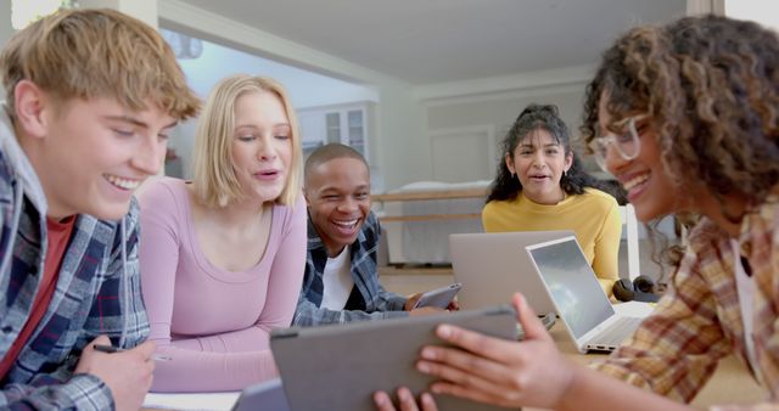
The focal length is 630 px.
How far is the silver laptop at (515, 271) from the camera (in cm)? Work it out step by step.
Opposite edges: (449, 238), (574, 238)
Physical size ≈ 31.7 cm
Apparent size = 574 - 449 = 125 px
Depth = focal length · physical size / apparent size = 630 · 31.7 / 125 = 159.8 cm
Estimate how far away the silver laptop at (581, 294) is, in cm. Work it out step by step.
Opposite edges: (526, 246), (627, 338)
Physical size ≈ 29.7 cm
Apparent size = √((627 - 526)² + (338 - 246)²) = 137 px
Depth = focal length · physical size / apparent size = 630 · 29.7 / 137 = 136.6 cm
